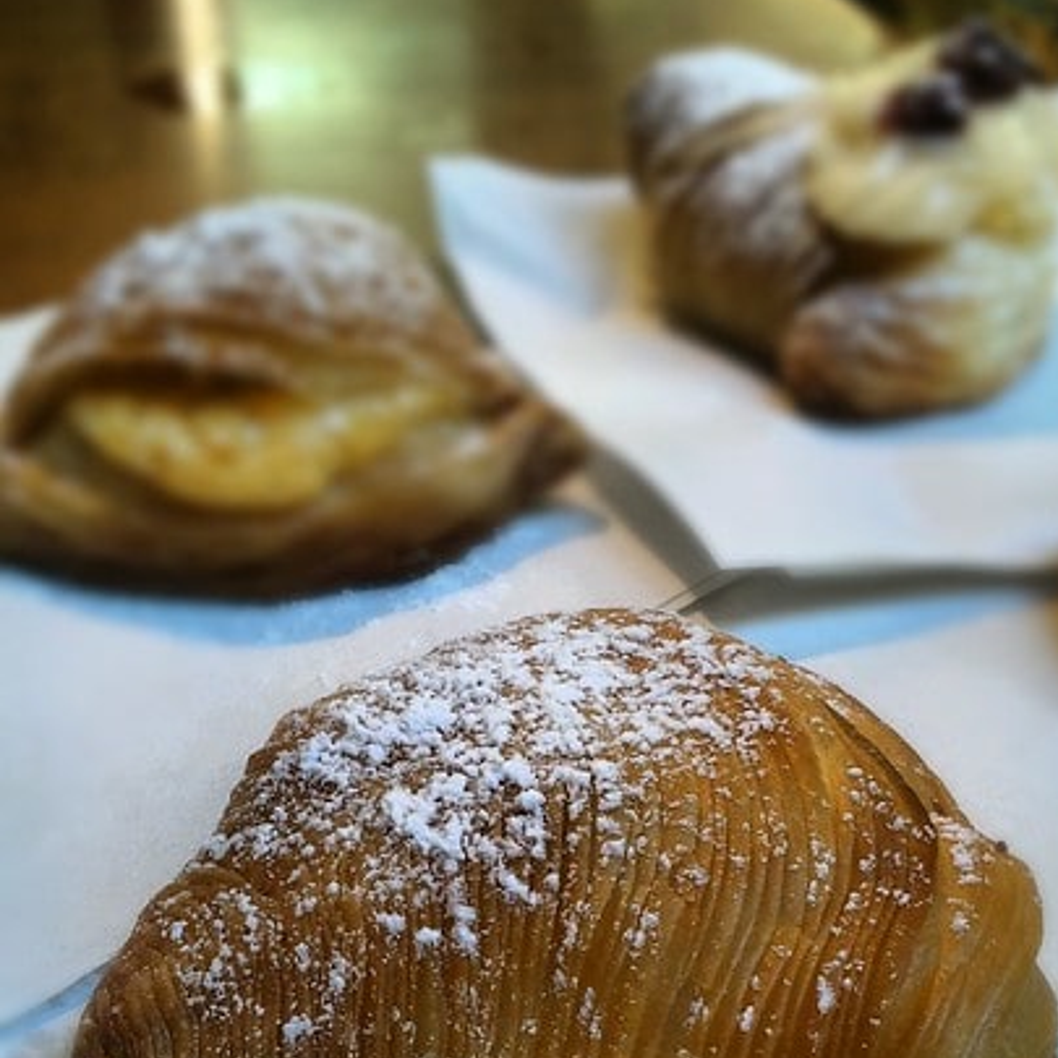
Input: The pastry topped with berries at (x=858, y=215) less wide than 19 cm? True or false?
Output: True
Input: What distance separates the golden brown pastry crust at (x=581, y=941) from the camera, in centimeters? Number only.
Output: 28.7
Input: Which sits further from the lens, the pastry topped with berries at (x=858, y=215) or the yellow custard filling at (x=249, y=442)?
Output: pastry topped with berries
